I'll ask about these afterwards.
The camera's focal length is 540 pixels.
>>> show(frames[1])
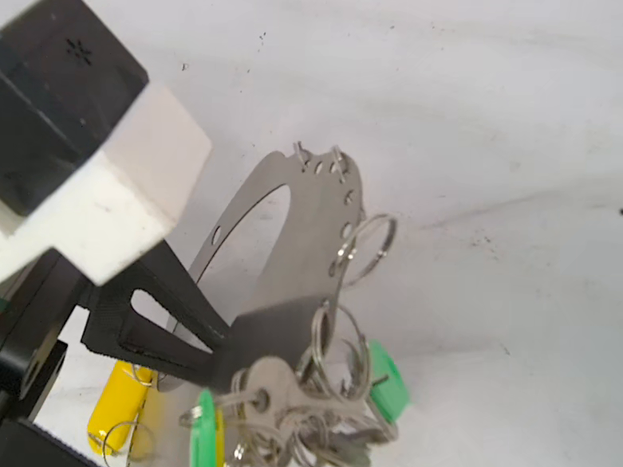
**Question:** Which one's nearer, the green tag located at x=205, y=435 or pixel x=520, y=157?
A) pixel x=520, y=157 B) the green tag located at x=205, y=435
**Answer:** B)

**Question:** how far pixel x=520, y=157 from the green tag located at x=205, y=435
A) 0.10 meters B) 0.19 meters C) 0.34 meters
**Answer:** B)

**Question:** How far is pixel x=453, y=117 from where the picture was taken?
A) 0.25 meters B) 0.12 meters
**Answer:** A)

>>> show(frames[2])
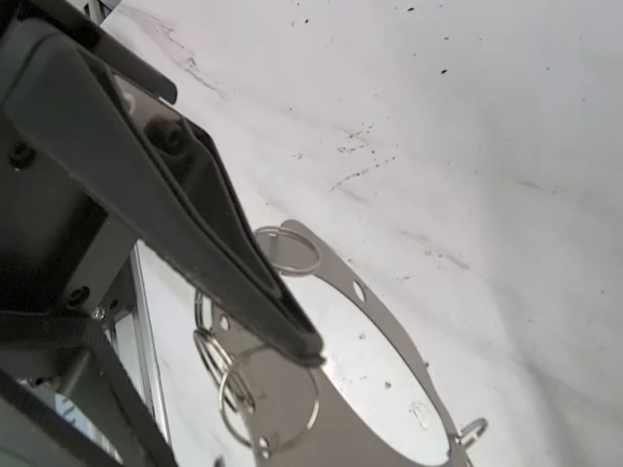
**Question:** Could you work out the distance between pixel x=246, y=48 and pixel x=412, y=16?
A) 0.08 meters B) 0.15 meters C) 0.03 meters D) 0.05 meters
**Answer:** B)

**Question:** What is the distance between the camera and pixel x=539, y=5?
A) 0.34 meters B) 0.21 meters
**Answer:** A)

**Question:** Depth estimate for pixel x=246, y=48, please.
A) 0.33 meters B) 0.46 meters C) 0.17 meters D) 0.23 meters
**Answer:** B)

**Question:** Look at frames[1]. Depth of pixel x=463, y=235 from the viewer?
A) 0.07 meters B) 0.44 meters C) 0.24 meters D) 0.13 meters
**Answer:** C)

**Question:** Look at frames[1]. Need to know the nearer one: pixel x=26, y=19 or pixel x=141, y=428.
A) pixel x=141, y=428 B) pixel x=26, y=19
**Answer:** B)

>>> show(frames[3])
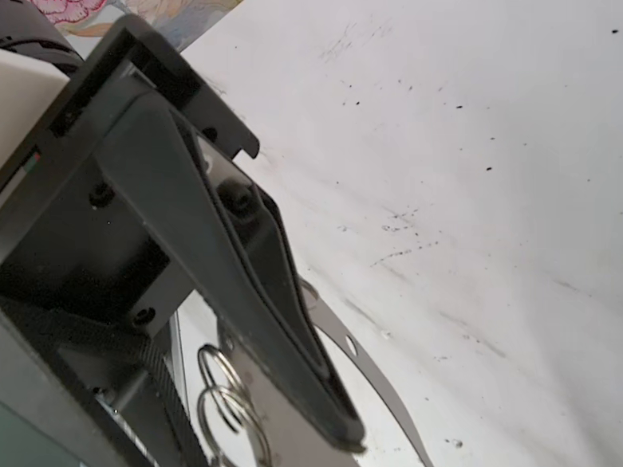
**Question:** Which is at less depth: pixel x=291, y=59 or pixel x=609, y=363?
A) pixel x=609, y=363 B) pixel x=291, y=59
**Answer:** A)

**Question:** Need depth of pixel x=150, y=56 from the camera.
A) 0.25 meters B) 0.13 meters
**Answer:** B)

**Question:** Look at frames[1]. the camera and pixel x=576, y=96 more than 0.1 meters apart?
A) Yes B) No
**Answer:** A)

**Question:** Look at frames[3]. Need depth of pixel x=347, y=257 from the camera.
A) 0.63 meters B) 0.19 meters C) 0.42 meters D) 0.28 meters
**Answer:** C)

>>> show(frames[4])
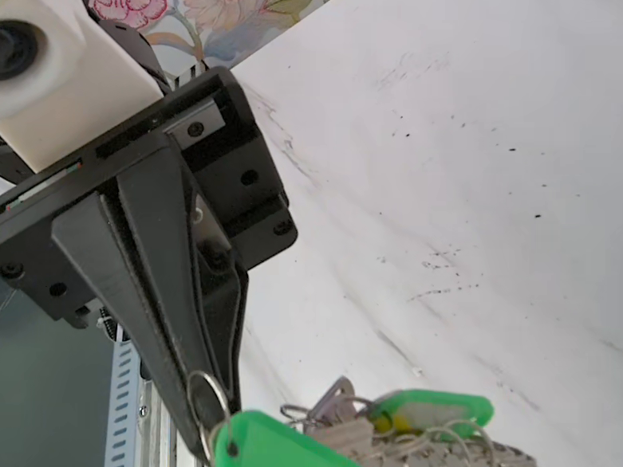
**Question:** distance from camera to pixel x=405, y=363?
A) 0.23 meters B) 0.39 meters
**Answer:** B)

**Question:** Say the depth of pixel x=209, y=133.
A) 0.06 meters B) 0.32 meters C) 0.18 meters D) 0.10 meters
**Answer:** C)

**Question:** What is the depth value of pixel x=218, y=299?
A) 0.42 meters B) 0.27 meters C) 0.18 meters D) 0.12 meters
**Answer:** C)

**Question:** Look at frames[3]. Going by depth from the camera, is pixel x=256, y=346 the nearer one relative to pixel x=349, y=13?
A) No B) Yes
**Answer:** B)

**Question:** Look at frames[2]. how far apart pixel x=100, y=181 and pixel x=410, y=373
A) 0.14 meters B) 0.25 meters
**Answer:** B)

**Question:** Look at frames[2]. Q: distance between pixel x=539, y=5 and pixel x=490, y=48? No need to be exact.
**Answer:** 0.03 meters

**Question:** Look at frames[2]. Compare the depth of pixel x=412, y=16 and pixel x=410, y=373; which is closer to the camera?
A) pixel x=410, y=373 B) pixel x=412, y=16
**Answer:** A)

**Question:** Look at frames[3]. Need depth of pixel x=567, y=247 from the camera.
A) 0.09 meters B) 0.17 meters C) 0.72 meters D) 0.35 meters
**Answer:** D)

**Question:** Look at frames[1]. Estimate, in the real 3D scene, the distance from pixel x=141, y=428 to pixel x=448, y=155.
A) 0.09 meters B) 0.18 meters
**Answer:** B)

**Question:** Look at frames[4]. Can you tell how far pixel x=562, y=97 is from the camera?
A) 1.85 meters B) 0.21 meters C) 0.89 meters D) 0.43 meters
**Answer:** D)

